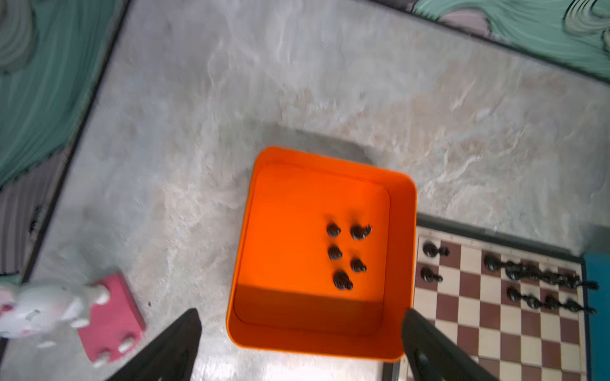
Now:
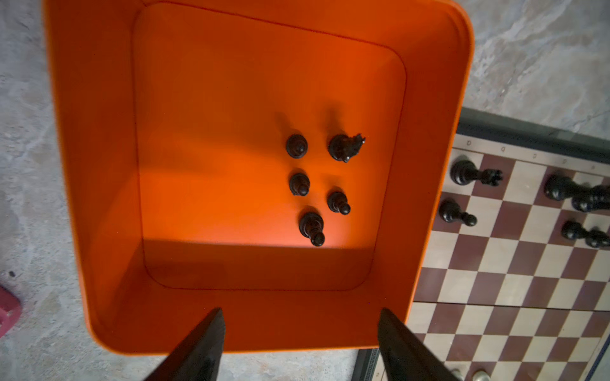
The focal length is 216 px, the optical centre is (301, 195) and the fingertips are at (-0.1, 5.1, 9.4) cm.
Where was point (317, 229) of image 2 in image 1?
[347, 280]
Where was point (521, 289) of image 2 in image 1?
[494, 342]
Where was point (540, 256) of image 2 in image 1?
[499, 315]
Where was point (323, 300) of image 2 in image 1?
[351, 339]
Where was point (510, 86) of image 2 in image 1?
[448, 203]
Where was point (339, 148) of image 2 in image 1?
[357, 232]
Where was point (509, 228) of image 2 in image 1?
[470, 290]
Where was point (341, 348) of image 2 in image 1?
[371, 359]
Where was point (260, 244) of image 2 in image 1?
[309, 293]
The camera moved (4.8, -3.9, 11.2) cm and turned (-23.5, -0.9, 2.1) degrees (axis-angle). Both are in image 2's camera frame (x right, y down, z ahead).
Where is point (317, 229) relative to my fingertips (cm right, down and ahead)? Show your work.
Match in image 1: (347, 280)
Lens distortion: small, but non-square pixels can throw off triangulation
Depth: about 15.3 cm
Right of the camera: about 1.2 cm
Down from the camera: about 2.2 cm
From the fingertips = (right, down, depth) - fingertips = (1.2, 2.2, 15.3) - (-0.1, 5.1, 9.4) = (1.3, -2.9, 5.9) cm
Between the fingers? no
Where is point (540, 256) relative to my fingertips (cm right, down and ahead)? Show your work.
Match in image 1: (499, 315)
Lens distortion: small, but non-square pixels can throw off triangulation
Depth: about 19.6 cm
Right of the camera: about 22.0 cm
Down from the camera: about 5.2 cm
From the fingertips = (right, down, depth) - fingertips = (22.0, 5.2, 19.6) - (-0.1, 5.1, 9.4) = (22.1, 0.1, 10.2) cm
Between the fingers? no
